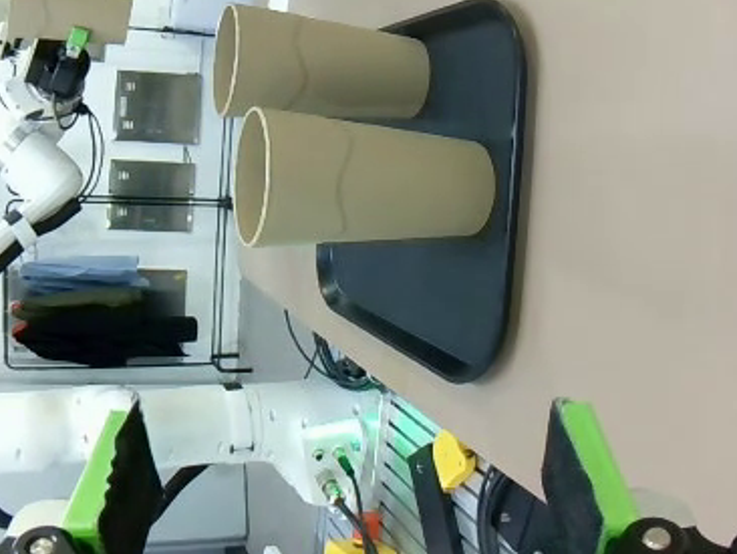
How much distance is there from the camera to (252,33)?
478 millimetres

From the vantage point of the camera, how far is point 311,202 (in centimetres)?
41.7

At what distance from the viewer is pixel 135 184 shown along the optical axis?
4044mm

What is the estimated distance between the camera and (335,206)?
1.399ft

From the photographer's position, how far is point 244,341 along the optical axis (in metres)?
4.313

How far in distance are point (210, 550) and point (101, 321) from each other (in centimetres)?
214.6

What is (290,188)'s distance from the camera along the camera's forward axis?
0.408m

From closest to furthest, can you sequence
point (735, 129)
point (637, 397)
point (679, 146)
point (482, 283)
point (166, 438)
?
point (735, 129), point (679, 146), point (637, 397), point (482, 283), point (166, 438)

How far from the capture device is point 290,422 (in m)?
0.973

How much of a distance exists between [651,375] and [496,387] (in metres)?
0.144

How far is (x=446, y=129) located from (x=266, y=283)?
0.503 m

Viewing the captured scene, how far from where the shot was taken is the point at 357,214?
0.438 m

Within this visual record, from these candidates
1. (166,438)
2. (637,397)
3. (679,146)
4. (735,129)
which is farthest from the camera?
(166,438)

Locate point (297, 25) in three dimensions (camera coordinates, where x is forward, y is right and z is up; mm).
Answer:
(504, -51, 181)

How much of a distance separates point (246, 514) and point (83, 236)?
92.14 inches

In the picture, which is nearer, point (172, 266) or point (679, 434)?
point (679, 434)

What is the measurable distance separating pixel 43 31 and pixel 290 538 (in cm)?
381.9

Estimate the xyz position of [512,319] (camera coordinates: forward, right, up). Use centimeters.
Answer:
(46.2, 9.2, -2.8)

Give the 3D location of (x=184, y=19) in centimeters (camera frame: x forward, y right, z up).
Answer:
(397.9, -106.9, 149.2)

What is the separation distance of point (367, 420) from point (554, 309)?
0.595 m

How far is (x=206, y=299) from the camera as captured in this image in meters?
4.244

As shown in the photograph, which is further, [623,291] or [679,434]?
[623,291]

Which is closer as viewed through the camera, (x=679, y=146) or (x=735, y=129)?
(x=735, y=129)
